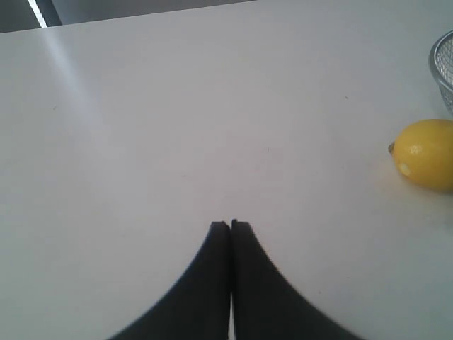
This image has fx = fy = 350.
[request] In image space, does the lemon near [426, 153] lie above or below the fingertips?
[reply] Above
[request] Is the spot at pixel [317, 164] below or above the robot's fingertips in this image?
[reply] Above
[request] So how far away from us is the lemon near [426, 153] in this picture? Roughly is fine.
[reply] 0.26 meters
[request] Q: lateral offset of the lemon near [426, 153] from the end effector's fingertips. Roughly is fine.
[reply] Right: 0.15 meters
